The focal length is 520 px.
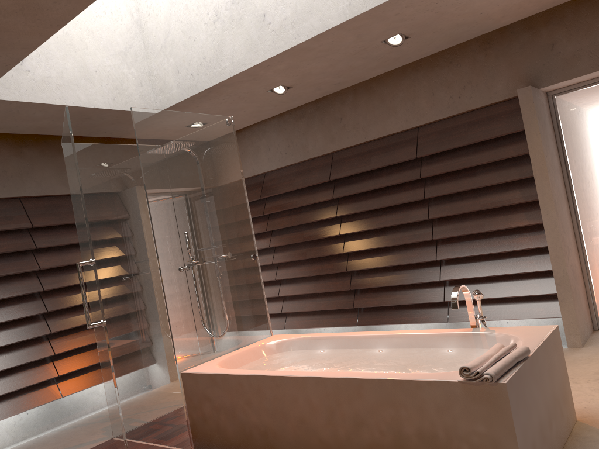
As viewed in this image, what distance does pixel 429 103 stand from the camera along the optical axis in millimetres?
4668

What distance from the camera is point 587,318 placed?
413cm

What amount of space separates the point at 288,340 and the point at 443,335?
3.81 ft

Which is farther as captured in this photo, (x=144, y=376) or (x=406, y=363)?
(x=144, y=376)

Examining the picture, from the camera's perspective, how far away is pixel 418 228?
190 inches

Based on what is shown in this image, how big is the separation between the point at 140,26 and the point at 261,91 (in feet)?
4.07

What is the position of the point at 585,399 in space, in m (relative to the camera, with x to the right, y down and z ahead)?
(1.62, 0.99, 2.93)

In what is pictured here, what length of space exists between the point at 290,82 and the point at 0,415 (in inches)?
141

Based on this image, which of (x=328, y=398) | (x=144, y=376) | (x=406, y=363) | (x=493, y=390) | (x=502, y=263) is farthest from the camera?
(x=502, y=263)

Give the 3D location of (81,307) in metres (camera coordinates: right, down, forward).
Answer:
(-2.05, 0.78, 4.87)

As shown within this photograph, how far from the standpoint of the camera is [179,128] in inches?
140

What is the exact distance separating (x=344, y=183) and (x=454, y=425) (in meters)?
3.39

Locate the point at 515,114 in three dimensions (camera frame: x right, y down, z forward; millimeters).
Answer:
(1758, -899, 4230)

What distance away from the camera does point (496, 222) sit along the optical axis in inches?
171

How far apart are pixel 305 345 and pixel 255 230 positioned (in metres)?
2.60

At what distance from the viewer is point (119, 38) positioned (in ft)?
14.4

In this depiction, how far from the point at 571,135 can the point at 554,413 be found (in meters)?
2.65

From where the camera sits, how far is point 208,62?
412 centimetres

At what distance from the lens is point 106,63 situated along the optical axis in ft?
14.0

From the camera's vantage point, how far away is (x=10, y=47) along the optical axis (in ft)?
9.29

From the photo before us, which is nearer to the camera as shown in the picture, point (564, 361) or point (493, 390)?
point (493, 390)

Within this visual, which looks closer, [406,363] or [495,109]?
[406,363]

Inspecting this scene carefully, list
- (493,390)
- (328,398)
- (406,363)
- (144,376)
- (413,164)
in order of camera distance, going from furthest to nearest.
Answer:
(413,164), (144,376), (406,363), (328,398), (493,390)
